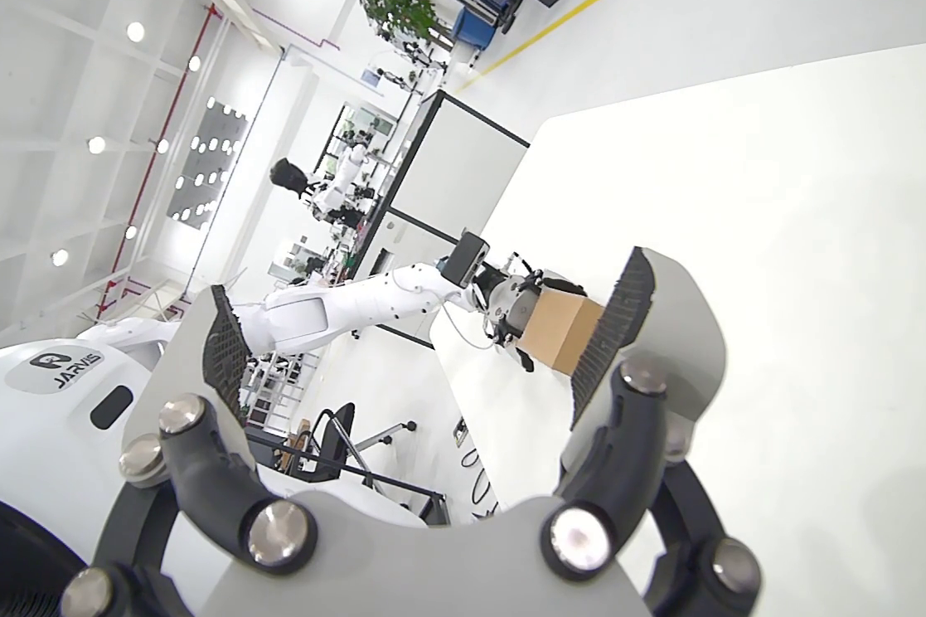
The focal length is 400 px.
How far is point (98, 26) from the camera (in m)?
3.753
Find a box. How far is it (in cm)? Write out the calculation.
Position in the image: (563, 320)
Endpoints: (543, 363), (575, 295)
Apparent size = √((575 - 543)² + (363 - 295)²) = 75 px
Physical size ≈ 7.7 cm
Depth = focal length × physical size / apparent size = 400 × 7.7 / 75 = 41.1 cm
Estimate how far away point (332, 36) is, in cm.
590.5
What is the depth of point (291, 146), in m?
6.025
